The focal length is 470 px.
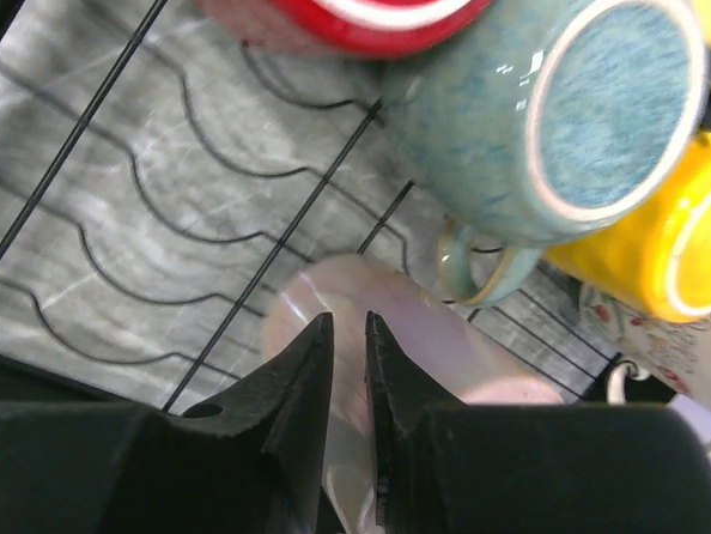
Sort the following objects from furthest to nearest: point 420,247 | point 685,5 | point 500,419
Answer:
point 420,247 → point 685,5 → point 500,419

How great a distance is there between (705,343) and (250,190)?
9.39 inches

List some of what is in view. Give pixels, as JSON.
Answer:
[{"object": "beige-pink mug", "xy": [445, 346]}]

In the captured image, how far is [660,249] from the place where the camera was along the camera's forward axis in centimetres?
18.6

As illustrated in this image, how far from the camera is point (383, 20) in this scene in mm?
109

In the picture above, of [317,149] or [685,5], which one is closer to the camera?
[685,5]

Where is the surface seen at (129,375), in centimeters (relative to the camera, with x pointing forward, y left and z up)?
(24.1, 11.5, -5.5)

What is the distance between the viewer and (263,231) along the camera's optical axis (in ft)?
0.775

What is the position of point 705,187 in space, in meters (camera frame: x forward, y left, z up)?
(0.179, -0.137, 0.031)

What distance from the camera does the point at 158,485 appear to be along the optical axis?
0.035 meters

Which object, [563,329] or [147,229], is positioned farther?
[563,329]

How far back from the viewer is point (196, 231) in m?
0.225

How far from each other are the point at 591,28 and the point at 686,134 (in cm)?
5.9

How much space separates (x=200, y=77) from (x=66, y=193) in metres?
0.075

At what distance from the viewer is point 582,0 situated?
0.415 ft

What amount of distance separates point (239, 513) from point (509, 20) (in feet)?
0.440

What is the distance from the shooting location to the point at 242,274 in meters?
0.242

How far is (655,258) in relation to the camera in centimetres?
18.8
